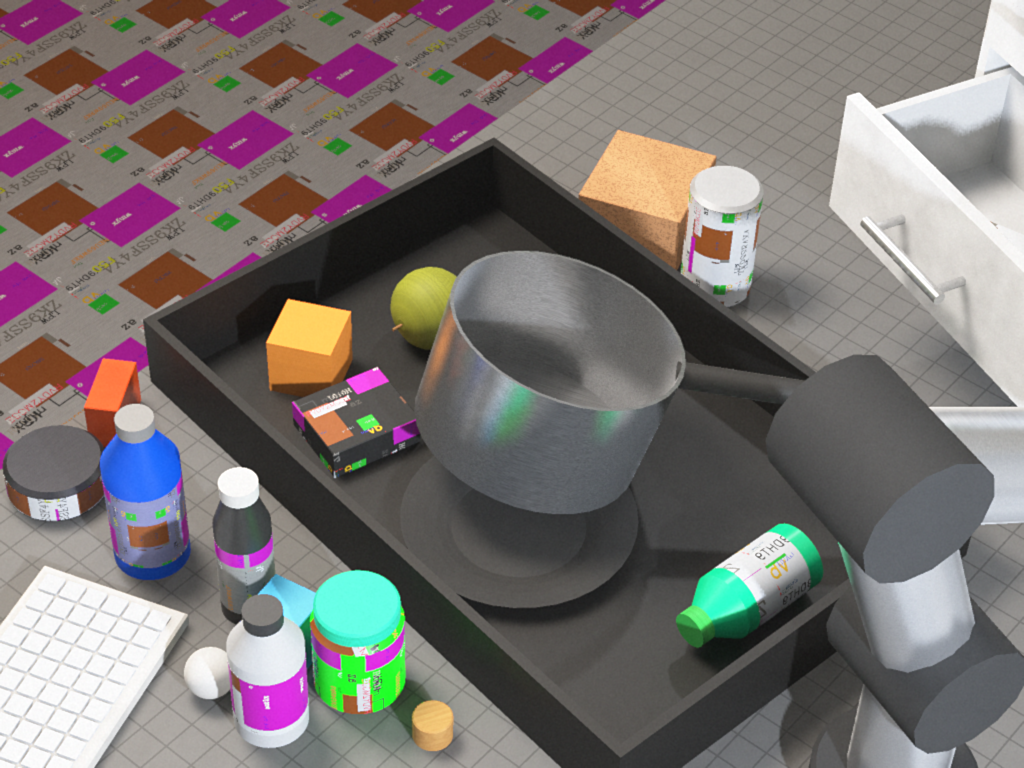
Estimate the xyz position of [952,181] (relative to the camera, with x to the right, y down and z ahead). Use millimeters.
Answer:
(389, -179, 1911)

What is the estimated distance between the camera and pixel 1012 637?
1.73 metres

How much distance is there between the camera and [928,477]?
1244 mm

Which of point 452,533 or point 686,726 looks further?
point 452,533

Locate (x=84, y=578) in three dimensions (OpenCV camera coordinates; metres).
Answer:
(-0.346, 0.157, 1.749)

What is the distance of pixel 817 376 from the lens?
130.5 cm

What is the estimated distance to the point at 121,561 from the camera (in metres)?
1.75

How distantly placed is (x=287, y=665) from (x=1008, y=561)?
0.61 metres

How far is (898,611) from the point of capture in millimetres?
1381

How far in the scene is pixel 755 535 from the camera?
1.80 metres

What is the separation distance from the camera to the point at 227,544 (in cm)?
165.2

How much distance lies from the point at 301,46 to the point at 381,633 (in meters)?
1.85

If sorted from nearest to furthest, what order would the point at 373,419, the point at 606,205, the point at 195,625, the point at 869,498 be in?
the point at 869,498, the point at 195,625, the point at 373,419, the point at 606,205

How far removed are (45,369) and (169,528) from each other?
111.8cm

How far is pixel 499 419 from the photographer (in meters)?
1.69

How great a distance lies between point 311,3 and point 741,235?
5.247ft

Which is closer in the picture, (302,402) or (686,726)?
(686,726)
